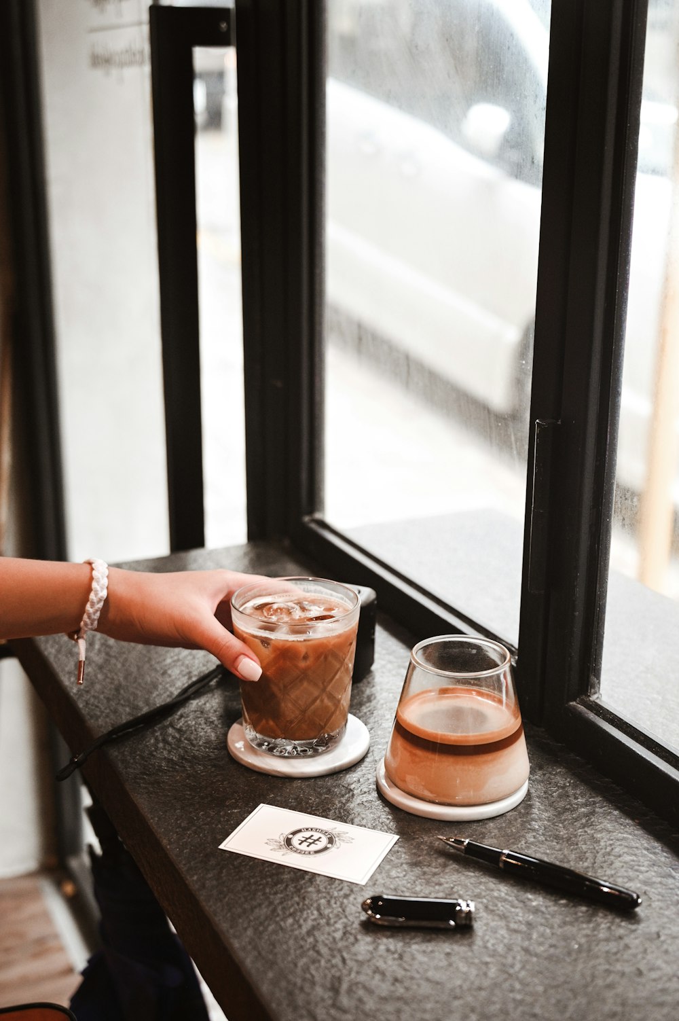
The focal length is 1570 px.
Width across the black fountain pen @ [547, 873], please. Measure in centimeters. ~1.2 centimeters
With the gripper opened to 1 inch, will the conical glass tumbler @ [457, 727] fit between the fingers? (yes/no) No
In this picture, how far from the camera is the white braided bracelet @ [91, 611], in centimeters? ~102.5 centimeters
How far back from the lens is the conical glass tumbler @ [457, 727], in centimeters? ~90.9 centimeters
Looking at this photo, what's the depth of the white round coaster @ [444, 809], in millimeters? ~918 millimeters
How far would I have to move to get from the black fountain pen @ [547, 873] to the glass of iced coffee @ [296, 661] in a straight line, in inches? ~7.9 inches
